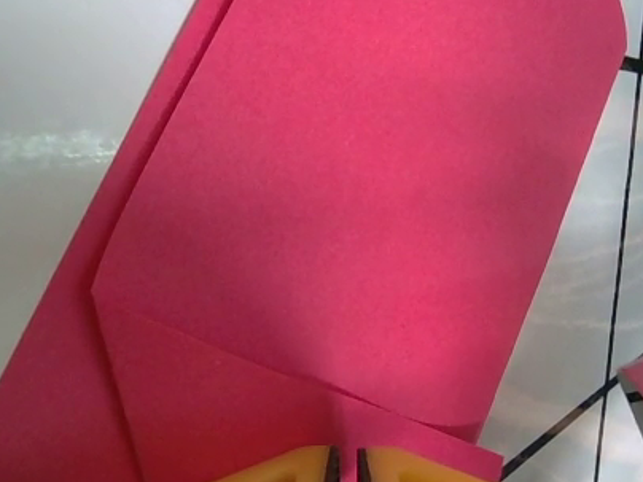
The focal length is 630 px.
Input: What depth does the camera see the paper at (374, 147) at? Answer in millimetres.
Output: Close to 98 mm.
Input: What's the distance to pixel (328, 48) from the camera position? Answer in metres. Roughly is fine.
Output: It's about 0.09 m away.
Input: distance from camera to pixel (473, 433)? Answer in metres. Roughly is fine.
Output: Somewhere near 0.14 m.
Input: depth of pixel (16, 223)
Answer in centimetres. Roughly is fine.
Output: It's roughly 6 cm from the lens.
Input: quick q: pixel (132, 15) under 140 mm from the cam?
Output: yes
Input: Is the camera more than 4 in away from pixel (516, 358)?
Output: yes
